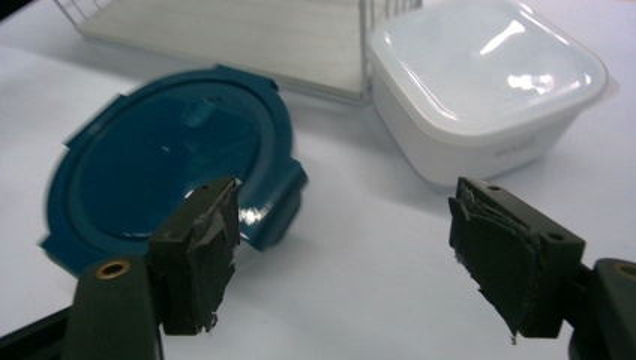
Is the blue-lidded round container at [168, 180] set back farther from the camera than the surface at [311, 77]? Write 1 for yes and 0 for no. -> 0
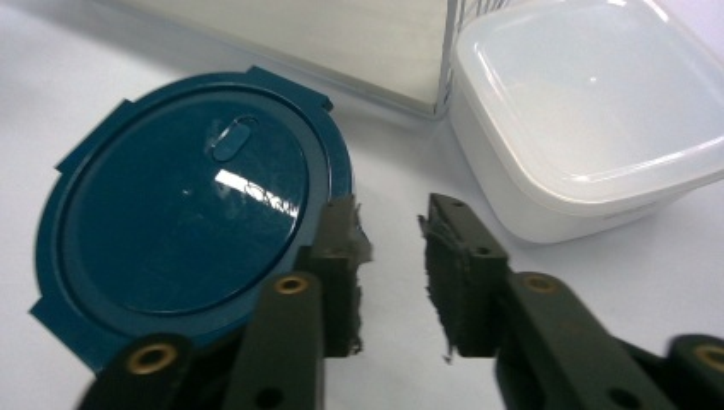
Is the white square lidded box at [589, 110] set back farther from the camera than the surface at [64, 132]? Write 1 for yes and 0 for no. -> 0
